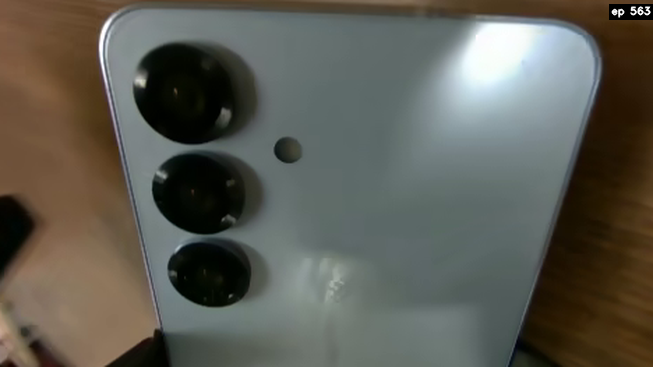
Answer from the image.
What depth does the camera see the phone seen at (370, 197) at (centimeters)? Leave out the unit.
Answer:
7
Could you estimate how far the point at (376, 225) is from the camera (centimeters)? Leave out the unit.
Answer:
7
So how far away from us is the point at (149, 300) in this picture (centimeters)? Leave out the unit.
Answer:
26
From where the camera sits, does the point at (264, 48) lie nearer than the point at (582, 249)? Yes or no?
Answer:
yes
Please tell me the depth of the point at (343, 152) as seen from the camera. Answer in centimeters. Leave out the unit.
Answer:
7
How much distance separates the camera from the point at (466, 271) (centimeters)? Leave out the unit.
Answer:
7
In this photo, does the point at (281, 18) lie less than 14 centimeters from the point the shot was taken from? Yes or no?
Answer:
yes
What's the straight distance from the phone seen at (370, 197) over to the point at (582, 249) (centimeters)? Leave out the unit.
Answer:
5
